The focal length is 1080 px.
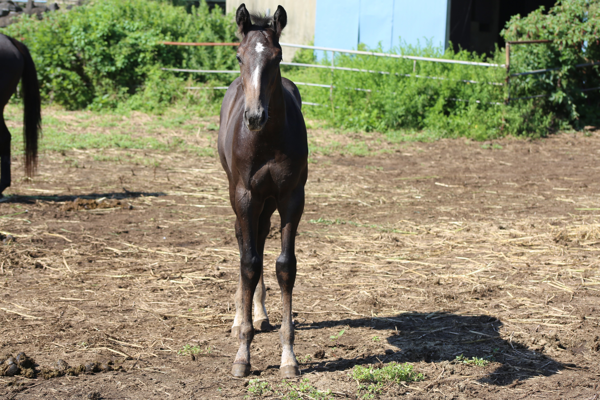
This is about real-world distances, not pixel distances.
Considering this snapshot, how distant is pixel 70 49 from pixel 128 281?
2068 centimetres

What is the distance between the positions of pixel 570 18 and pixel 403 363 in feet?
57.1

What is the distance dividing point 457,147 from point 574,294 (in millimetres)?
12928

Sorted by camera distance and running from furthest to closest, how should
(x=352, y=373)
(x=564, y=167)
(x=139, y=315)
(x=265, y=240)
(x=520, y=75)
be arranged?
(x=520, y=75), (x=564, y=167), (x=265, y=240), (x=139, y=315), (x=352, y=373)

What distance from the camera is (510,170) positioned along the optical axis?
18.1 meters

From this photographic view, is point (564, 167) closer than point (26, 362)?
No

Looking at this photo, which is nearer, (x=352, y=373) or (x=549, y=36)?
(x=352, y=373)

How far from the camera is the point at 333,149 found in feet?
69.4

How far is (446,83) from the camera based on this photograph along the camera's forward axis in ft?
77.8

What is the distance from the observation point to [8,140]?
1448cm

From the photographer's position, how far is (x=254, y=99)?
562 cm

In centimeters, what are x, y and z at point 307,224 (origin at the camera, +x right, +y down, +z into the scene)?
(9, 29, 1292)

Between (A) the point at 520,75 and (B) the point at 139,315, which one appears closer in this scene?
(B) the point at 139,315

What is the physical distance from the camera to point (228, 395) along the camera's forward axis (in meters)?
6.02

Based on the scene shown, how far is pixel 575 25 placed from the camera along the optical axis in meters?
22.6

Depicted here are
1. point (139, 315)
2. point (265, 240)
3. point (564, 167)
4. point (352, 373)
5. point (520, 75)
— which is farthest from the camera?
point (520, 75)

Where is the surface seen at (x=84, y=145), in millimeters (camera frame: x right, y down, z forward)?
(-4108, -1046, 20578)

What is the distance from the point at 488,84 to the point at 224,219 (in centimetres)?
1160

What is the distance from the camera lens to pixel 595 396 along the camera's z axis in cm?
595

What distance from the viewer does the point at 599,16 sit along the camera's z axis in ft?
72.2

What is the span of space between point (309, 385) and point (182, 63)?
82.5 ft

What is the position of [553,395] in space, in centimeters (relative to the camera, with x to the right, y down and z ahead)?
(142, 110, 604)

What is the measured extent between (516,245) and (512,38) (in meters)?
13.7
